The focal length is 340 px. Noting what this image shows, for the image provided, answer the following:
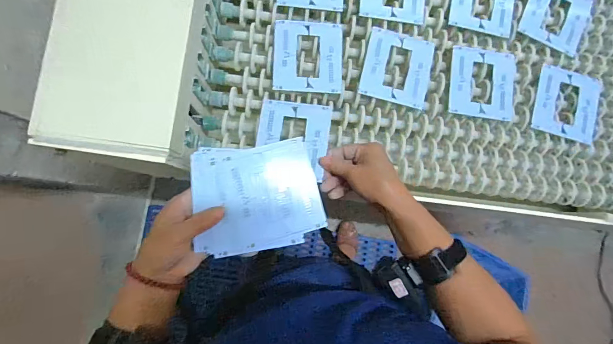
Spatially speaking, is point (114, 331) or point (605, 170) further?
point (605, 170)

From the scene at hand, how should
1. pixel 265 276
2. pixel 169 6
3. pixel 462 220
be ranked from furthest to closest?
pixel 462 220, pixel 265 276, pixel 169 6

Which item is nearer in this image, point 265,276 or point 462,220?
point 265,276

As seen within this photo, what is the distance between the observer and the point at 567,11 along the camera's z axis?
1.831 feet

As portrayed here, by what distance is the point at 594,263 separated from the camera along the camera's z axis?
1437 mm

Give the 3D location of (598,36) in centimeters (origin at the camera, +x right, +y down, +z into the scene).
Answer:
(49.0, -22.8, 56.8)

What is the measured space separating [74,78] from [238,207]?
23.3cm

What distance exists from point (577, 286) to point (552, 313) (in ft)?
0.593

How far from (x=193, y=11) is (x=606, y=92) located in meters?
0.649

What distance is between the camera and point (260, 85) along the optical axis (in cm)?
50.6

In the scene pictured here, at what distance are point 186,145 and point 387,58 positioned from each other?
324mm

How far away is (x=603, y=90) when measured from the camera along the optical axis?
0.554 metres

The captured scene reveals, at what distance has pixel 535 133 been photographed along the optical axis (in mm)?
531

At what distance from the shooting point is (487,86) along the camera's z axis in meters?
0.533

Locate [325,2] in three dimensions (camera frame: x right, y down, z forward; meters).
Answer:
(0.029, -0.258, 0.516)

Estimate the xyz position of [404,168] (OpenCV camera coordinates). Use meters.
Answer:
(0.147, -0.006, 0.508)

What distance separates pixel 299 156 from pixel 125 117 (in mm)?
203

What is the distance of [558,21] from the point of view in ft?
1.832

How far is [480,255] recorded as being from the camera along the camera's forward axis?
4.240 feet

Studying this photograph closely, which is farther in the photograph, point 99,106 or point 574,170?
point 574,170

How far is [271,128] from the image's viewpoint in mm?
482

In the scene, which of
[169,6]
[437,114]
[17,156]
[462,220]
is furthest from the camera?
[462,220]

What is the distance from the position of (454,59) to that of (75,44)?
1.679 ft
